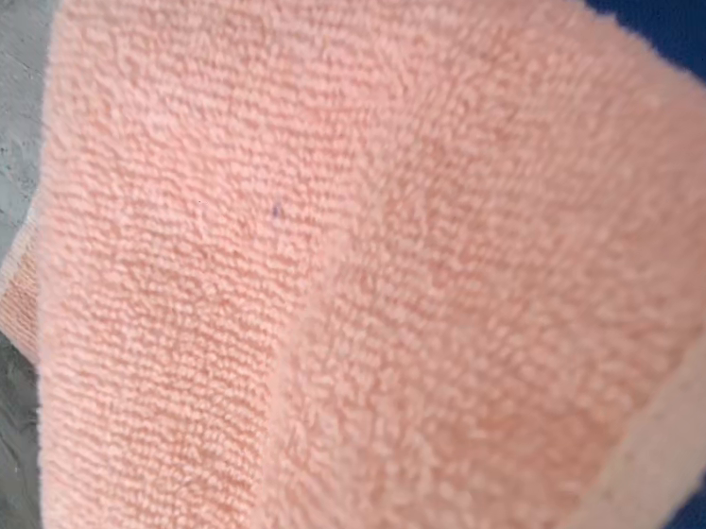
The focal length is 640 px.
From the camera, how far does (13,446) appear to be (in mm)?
320

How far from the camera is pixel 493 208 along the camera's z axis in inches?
3.40

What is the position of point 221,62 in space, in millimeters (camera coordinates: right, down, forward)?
(-22, -30, 108)

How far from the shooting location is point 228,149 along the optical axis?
0.107m

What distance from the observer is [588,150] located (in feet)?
0.270

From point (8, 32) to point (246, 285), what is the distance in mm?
297

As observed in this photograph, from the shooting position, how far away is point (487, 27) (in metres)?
0.090

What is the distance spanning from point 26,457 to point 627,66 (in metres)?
0.330

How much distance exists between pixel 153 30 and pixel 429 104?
51mm

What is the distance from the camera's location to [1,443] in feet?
1.065

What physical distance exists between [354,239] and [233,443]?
0.126 feet

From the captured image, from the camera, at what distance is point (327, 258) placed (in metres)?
0.097

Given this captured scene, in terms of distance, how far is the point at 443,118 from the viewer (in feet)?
0.297

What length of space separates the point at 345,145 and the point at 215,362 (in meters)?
0.040

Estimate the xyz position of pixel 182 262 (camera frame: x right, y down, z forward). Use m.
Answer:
(-0.030, 0.000, 0.111)

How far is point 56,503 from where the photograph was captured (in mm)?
122

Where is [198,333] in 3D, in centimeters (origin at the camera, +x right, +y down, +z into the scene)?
(-2.7, 1.2, 10.8)
